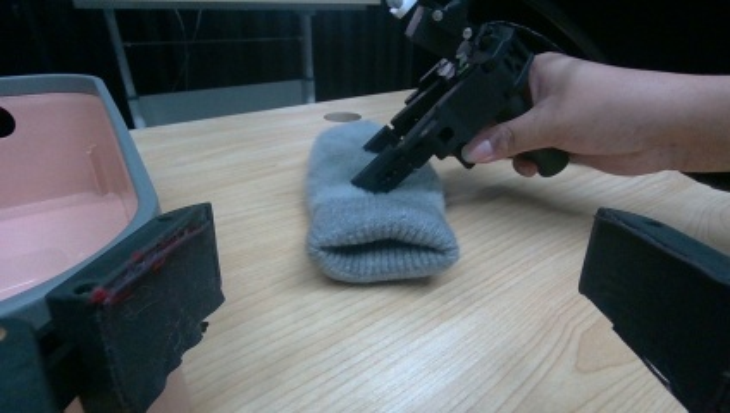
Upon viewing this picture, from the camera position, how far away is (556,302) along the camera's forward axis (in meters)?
0.199

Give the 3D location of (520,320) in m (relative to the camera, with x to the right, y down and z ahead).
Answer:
(0.078, 0.057, 0.187)

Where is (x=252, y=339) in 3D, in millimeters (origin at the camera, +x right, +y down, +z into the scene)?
(-52, 62, 173)

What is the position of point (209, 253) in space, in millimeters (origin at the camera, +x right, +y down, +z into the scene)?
(-35, 11, 84)

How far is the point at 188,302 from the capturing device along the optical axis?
7.5 centimetres

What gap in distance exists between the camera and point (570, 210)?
28.8 centimetres

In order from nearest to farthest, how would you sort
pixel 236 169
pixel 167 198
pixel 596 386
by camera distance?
pixel 596 386 < pixel 167 198 < pixel 236 169

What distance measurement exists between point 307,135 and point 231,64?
1.567 metres

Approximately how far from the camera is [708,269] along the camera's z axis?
0.061m

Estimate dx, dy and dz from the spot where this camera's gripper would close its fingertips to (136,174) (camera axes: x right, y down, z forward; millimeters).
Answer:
(-80, -17, 1)

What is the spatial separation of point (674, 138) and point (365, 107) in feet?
1.303

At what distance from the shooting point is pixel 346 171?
10.80 inches

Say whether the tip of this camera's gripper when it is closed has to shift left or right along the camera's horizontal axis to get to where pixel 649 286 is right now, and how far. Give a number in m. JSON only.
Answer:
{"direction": "right", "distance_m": 0.045}

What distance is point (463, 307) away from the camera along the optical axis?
0.195 metres

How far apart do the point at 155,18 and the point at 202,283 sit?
191.6 cm

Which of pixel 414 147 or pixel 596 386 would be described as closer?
pixel 596 386

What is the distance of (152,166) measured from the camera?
34.8cm

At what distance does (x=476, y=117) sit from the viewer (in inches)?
8.80

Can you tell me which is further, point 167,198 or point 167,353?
point 167,198

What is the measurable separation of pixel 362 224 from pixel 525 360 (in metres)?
0.098

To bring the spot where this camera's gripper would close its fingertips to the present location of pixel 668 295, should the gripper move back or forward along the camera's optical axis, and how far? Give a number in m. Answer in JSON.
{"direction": "back", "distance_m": 0.046}

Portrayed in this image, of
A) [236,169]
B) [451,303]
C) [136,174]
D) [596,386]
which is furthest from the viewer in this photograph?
[236,169]

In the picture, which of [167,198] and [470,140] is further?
[167,198]

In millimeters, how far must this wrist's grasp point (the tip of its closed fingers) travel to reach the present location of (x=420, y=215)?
93

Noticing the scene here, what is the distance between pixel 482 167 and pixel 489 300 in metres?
0.186

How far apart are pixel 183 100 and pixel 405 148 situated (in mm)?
1434

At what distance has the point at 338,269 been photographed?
19.7 cm
